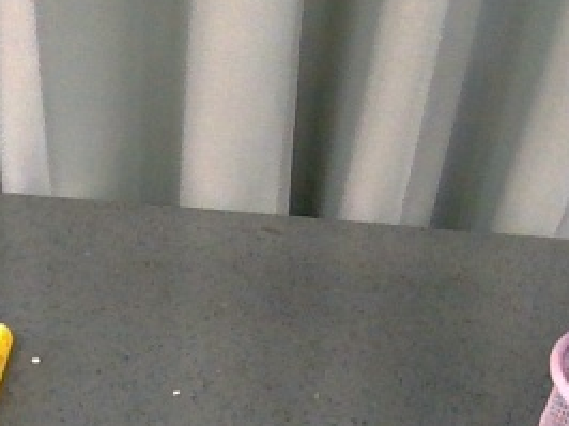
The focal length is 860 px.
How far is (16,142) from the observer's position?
0.649 m

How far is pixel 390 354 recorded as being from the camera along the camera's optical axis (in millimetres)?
541

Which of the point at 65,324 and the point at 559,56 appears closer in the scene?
the point at 65,324

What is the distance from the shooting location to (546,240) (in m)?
0.706

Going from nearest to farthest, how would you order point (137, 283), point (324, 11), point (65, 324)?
point (65, 324), point (137, 283), point (324, 11)

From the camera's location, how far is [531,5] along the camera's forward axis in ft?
2.146

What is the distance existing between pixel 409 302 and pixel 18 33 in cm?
33.4

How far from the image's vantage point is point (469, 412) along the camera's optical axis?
501mm

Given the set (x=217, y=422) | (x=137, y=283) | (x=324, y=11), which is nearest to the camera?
(x=217, y=422)

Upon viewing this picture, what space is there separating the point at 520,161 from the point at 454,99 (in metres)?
0.084

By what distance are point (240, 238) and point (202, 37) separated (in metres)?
0.150

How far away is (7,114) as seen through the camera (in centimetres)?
63.6

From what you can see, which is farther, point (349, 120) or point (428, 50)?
point (349, 120)

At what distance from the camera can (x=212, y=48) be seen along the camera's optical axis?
2.035ft

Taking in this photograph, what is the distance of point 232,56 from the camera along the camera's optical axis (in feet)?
2.032

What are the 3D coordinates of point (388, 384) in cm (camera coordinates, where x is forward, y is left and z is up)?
(51.5, -6.0, -10.2)

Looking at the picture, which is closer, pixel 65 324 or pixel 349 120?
pixel 65 324

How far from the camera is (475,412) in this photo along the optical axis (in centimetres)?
50.1

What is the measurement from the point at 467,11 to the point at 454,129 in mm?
101

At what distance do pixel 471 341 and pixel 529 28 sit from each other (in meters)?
0.243

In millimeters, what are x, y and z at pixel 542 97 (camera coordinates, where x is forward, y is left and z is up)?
(668, -188, 84)

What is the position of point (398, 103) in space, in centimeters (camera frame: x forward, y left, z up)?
(64.4, -8.1, 7.9)

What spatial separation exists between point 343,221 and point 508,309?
14.8 cm
